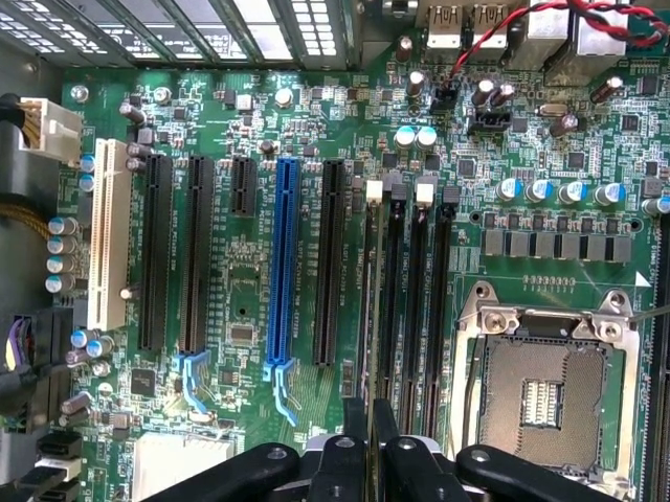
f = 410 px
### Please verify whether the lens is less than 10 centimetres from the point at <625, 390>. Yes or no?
No

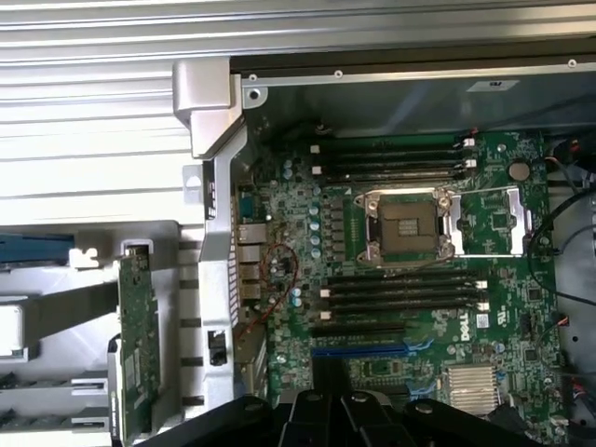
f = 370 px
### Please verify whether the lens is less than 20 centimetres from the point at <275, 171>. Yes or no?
No

